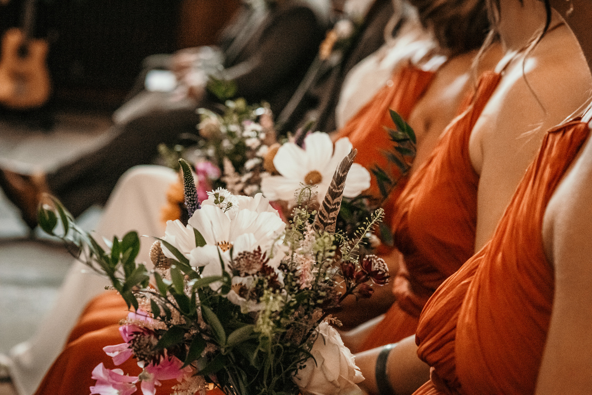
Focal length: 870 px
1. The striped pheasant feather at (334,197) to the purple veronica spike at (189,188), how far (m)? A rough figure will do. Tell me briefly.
Just about 0.12 meters.
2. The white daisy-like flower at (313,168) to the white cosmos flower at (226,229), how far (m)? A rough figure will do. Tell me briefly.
Just about 0.21 meters.
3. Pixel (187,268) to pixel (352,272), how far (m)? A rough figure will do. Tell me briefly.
Just about 0.14 meters.
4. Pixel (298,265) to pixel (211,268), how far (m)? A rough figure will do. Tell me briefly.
Just about 0.07 meters.
